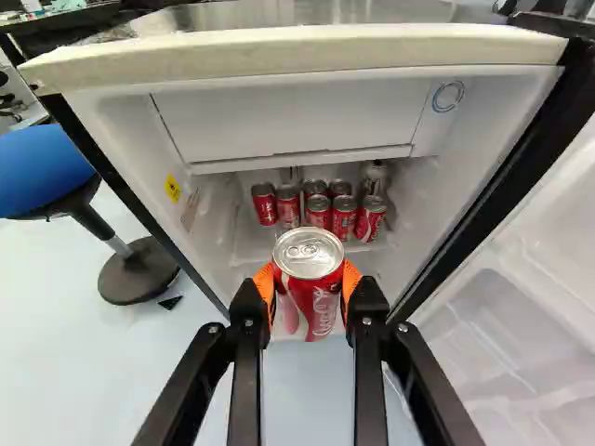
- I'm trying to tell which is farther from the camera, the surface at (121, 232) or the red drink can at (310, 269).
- The surface at (121, 232).
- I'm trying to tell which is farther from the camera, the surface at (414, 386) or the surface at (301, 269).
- The surface at (301, 269).
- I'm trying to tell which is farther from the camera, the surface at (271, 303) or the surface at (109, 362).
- The surface at (109, 362).
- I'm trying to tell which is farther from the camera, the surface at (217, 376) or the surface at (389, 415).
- The surface at (389, 415).
